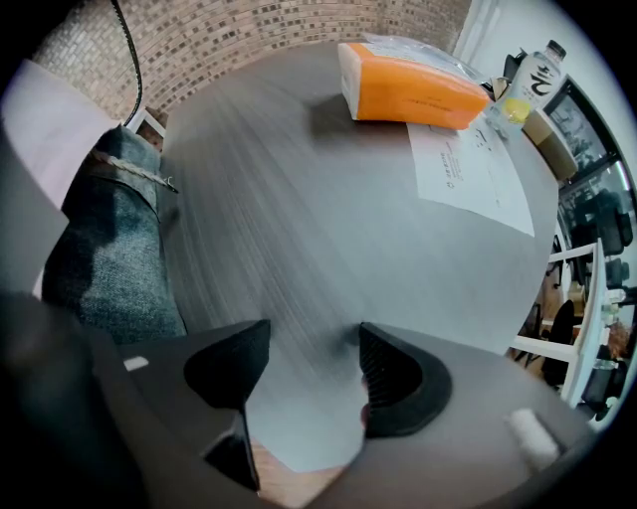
[request] Give me the depth of the spot at [416, 173]. Report lengths in centimetres.
[reply] 11.3 centimetres.
[request] In the actual world, the spot at [310, 138] is how far from the spot at [375, 189] (centimetres)?
[reply] 8.1 centimetres.
[request] Say how far the spot at [416, 173] is from the spot at [385, 120]. Report lengths in centimetres.
[reply] 7.3 centimetres.
